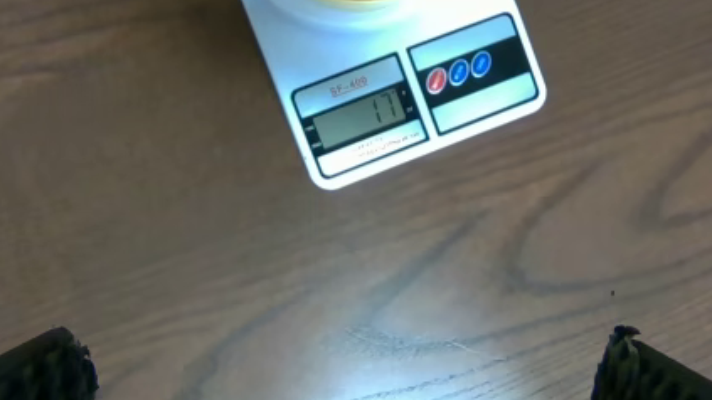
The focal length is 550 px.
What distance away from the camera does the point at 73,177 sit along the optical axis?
1.071 ft

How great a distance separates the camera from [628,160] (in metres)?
0.344

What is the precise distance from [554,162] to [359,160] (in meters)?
0.124

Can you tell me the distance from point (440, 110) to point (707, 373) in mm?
232

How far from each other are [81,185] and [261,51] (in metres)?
0.136

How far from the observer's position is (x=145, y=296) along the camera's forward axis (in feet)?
1.069

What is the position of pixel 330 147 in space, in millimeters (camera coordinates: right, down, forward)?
(-15, -31, 318)

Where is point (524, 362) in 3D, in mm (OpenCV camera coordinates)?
(102, 98, 335)

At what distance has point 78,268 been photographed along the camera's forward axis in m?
0.324

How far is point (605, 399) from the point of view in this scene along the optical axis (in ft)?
0.333

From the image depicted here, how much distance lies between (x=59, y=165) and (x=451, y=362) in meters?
0.265

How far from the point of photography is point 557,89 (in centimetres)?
34.4

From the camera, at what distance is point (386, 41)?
0.317 metres

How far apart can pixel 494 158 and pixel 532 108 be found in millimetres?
38

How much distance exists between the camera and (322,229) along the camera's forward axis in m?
0.333

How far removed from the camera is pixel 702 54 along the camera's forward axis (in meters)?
0.350

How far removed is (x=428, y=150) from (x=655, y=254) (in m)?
0.158

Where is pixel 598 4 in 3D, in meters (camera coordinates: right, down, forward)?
(0.157, -0.127, 0.348)
